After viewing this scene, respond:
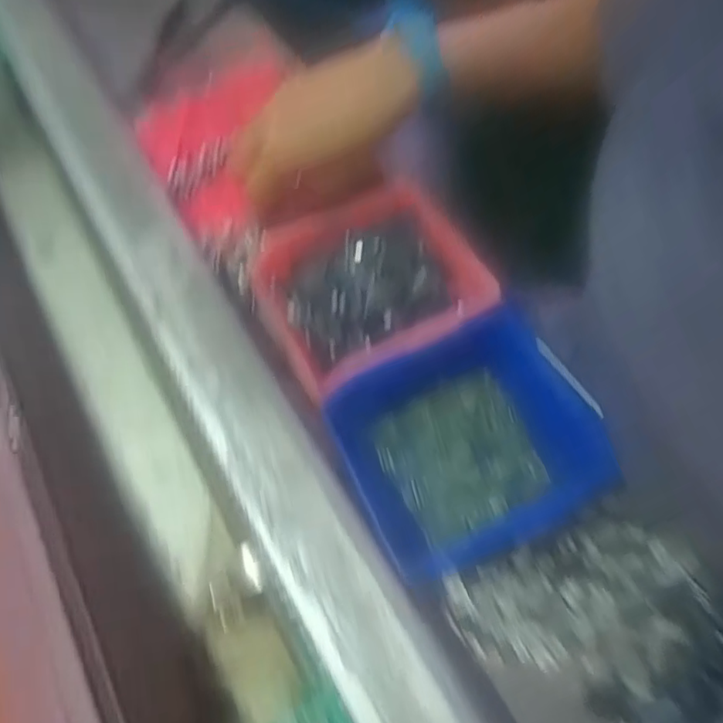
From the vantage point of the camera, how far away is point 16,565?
11.99 inches

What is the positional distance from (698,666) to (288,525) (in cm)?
23.1

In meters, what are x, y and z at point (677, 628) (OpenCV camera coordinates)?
(0.173, 0.146, 0.328)

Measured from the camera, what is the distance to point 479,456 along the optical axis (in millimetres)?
382

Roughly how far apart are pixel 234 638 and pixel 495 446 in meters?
0.211

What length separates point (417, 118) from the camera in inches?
16.89

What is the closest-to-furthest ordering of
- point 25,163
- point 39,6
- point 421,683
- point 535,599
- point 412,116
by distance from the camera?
point 421,683
point 535,599
point 412,116
point 25,163
point 39,6

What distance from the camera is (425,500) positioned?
0.373 metres

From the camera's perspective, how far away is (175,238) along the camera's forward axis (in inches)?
17.29

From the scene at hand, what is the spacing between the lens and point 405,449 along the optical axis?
1.283ft

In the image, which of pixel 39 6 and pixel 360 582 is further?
pixel 39 6

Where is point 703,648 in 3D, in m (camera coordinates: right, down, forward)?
(0.184, 0.154, 0.322)

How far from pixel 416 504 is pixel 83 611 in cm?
19.4

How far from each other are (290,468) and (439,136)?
0.869 feet

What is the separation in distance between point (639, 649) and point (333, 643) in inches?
6.74

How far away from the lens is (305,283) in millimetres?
426

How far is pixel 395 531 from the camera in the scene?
36.0 cm

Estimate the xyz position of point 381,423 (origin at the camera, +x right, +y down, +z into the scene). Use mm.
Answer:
(13, 41, 392)

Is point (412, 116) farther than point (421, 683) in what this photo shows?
Yes

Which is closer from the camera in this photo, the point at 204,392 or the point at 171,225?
the point at 204,392

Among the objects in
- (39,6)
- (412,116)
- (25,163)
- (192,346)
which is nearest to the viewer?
(192,346)

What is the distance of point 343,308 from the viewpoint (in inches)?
16.12

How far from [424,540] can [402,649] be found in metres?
0.073
